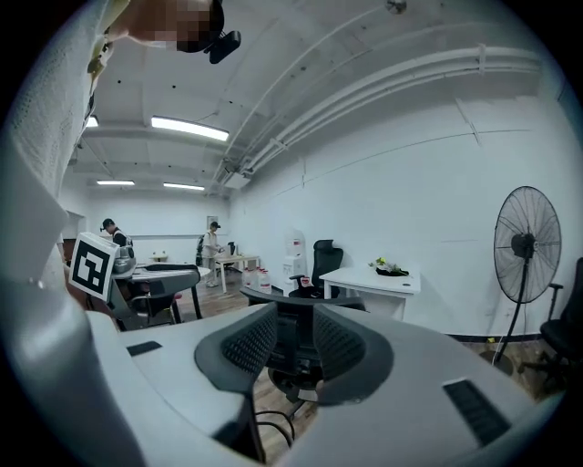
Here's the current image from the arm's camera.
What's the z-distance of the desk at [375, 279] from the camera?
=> 1.28 m
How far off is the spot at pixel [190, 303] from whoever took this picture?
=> 2.53 m
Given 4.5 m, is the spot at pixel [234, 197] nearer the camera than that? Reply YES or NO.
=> NO
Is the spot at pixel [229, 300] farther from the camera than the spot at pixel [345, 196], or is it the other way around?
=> The spot at pixel [229, 300]
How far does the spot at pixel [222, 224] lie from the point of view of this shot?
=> 6.25 m
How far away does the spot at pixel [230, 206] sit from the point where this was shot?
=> 6.41 m
